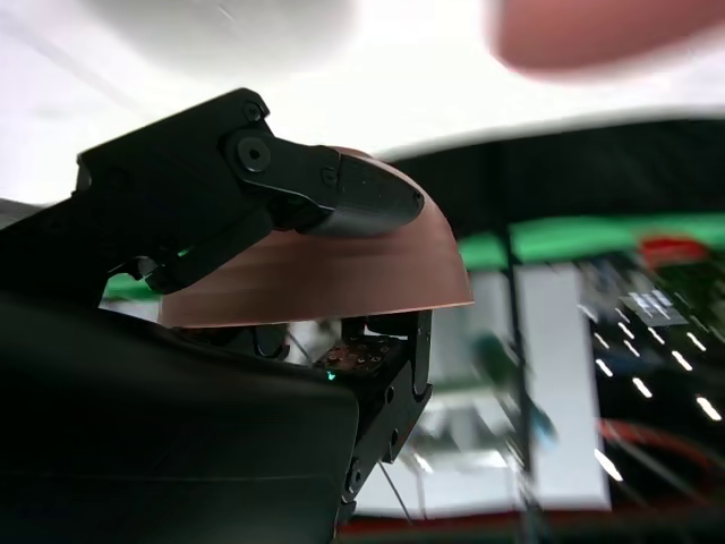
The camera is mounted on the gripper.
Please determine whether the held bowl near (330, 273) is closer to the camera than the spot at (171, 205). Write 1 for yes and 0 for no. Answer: 0
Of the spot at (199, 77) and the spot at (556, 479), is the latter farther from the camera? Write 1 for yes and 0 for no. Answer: 1
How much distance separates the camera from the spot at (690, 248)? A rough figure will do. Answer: approximately 0.71 m
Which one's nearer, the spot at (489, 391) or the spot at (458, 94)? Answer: the spot at (458, 94)
